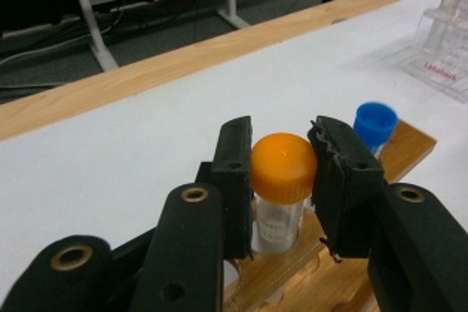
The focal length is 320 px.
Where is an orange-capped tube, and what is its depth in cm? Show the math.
Position in the image: (281, 155)
Edges: (257, 193), (309, 193)
Span in the image = 309 - 257 = 52 px
True span ~ 1.4 cm
Depth = focal length * true span / span in the image = 320 * 1.4 / 52 = 8.6 cm
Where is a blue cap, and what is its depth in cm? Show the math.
Position in the image: (376, 116)
Edges: (359, 107), (389, 137)
Span in the image = sqrt((389 - 359)**2 + (137 - 107)**2) = 42 px
True span ~ 1.7 cm
Depth = focal length * true span / span in the image = 320 * 1.7 / 42 = 13.0 cm
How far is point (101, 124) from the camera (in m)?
0.311
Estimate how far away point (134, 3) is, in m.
2.012
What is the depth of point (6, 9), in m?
1.675
